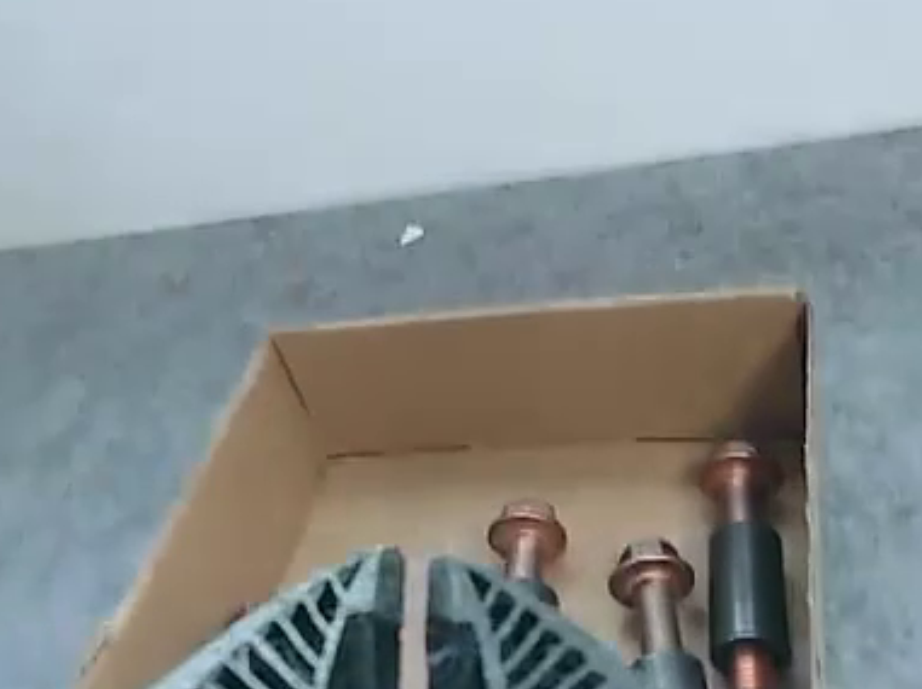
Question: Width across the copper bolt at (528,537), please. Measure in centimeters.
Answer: 2 centimeters, roughly.

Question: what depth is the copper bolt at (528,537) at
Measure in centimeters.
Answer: The copper bolt at (528,537) sits about 29 centimeters away.

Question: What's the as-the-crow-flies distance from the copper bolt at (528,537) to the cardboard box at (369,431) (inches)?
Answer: Looks like 3 inches.

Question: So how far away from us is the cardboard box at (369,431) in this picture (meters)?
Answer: Roughly 0.34 meters.

